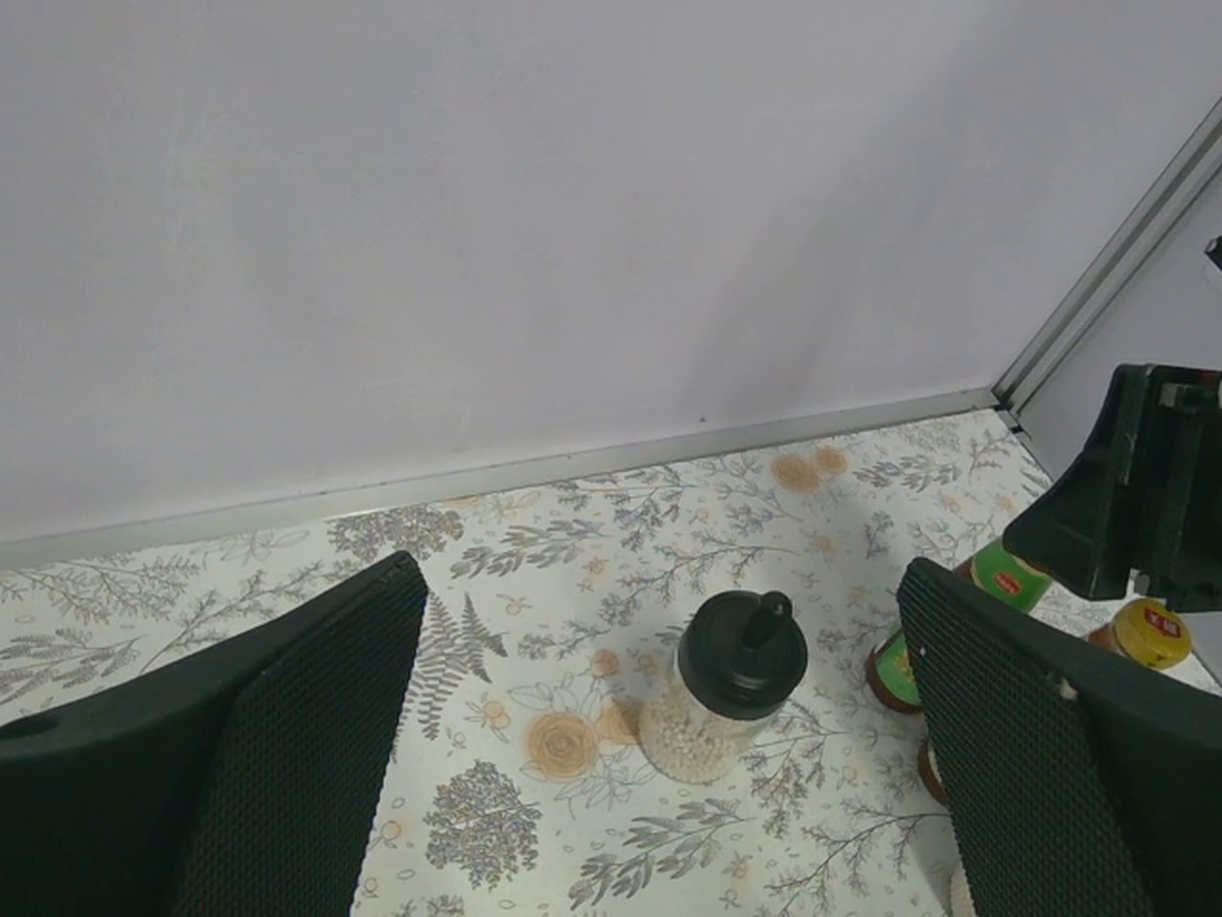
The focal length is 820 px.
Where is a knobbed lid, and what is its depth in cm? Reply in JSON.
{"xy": [741, 648], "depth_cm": 40.2}
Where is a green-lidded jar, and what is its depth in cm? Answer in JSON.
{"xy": [1001, 572], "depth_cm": 44.4}
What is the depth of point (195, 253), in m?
0.376
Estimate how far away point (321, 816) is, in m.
0.104
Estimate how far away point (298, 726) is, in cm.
9.7
